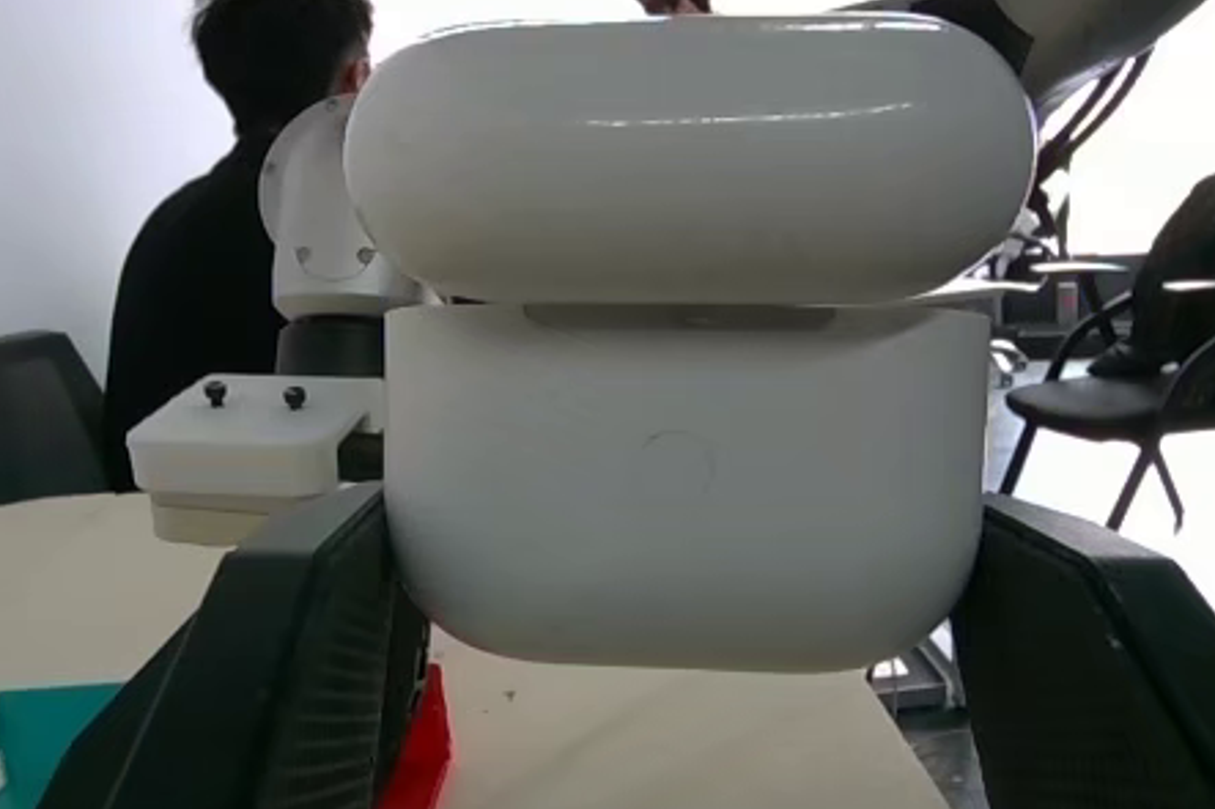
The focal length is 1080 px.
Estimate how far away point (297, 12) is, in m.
0.96
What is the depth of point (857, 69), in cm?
7.4
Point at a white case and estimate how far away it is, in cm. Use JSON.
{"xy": [695, 338], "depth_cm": 8.5}
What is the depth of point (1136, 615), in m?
0.07
